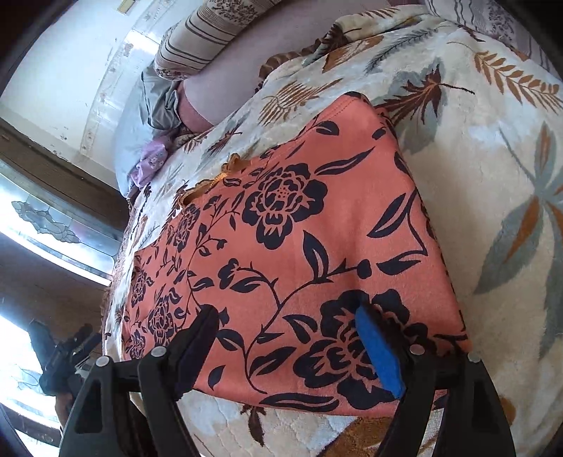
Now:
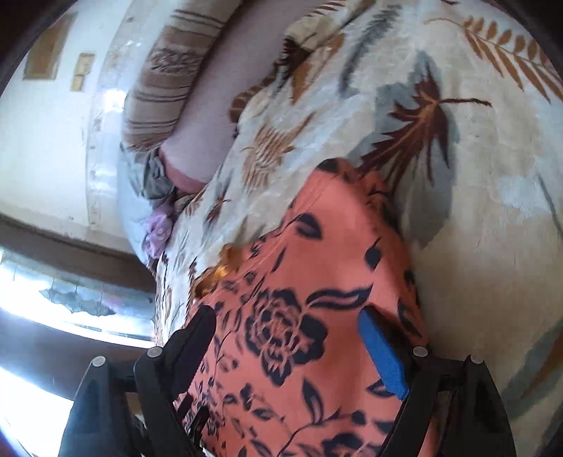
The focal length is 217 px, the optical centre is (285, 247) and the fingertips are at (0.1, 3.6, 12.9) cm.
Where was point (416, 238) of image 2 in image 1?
[408, 149]
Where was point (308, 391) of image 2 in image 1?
[307, 245]
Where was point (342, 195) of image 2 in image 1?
[360, 110]
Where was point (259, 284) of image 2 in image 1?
[270, 169]
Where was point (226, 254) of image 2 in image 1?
[232, 161]
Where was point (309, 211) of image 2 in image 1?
[331, 119]
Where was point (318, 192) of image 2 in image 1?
[342, 108]
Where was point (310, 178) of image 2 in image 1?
[336, 101]
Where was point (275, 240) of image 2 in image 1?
[292, 142]
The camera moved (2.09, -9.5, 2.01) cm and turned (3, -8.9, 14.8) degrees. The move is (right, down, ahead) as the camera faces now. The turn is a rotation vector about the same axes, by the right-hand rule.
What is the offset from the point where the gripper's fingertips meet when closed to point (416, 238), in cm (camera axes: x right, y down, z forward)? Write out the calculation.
In image 1: (408, 149)
Lens distortion: too large to triangulate
Depth: about 11.5 cm
Right of the camera: about 8.0 cm
Down from the camera: about -0.5 cm
Offset = (right, down, depth) - fingertips = (8.0, -0.5, 11.5) - (0.1, 3.6, 12.9) = (7.9, -4.1, -1.4) cm
Would closing now pinch that exact spot? no
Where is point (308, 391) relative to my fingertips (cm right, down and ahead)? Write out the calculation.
In image 1: (307, 245)
Lens distortion: too large to triangulate
Depth: about 11.4 cm
Right of the camera: about 1.4 cm
Down from the camera: about 9.1 cm
Offset = (right, down, depth) - fingertips = (1.4, 9.1, 11.4) - (0.1, 3.6, 12.9) = (1.3, 5.5, -1.5) cm
Would closing now pinch that exact spot? no
